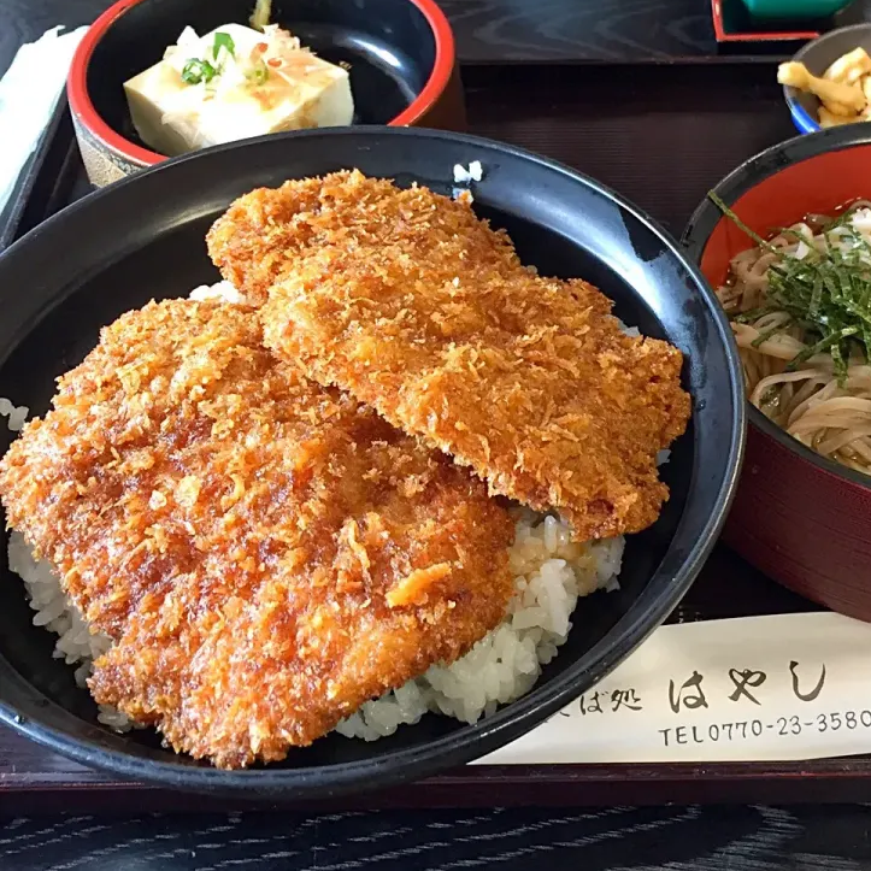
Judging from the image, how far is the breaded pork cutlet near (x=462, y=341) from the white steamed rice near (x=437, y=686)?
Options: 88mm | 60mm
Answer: 88mm
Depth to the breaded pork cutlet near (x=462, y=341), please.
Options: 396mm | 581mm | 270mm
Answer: 396mm
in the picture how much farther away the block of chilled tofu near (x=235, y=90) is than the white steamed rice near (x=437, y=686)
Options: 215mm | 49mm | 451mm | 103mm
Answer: 103mm
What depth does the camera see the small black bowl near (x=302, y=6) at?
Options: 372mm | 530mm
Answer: 530mm
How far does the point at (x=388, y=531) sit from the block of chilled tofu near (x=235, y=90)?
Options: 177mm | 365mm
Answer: 177mm
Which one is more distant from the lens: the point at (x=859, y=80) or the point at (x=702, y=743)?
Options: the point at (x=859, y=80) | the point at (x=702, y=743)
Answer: the point at (x=859, y=80)
